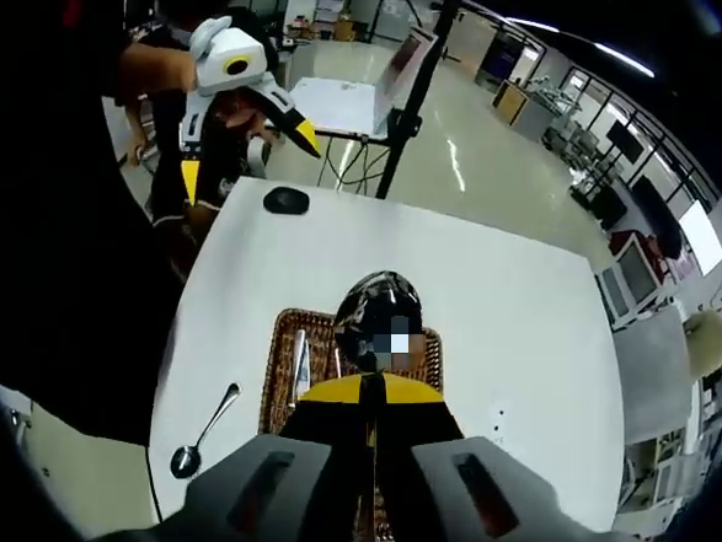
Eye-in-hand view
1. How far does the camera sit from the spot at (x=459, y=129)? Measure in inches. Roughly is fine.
119 inches.
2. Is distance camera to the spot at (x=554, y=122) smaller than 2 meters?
No.
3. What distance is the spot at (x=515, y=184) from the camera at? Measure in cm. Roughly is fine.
255 centimeters.
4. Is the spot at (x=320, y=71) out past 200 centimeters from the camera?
Yes.
